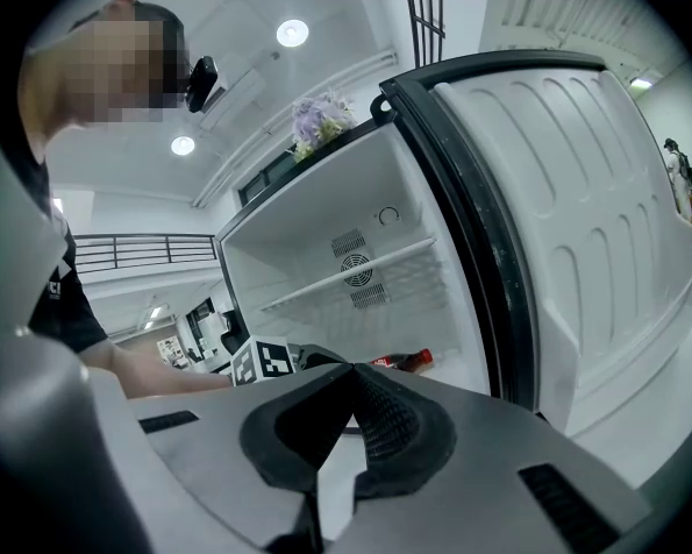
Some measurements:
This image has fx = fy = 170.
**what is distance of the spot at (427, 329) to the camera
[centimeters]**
39.4 cm

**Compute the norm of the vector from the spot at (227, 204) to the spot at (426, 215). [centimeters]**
527.5 cm

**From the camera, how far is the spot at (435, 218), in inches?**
7.1 in

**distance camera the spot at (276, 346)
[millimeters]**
236 mm

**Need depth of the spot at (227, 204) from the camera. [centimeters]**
397.2 cm

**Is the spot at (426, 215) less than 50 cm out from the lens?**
yes

